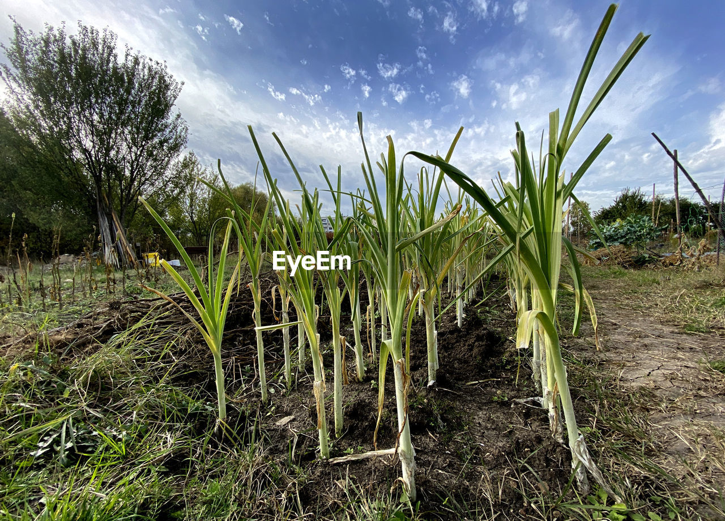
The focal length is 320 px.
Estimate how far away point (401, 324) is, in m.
0.556
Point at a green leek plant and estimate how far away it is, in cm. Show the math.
Location: (549, 225)
Edges: (579, 482), (611, 8)
Span in pixels = sqrt((611 - 579)^2 + (482 - 8)^2) = 475 px
Physical span: about 80.0 cm
Depth = focal length * physical span / span in pixels = 320 * 80.0 / 475 = 53.9 cm
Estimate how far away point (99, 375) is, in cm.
73.9
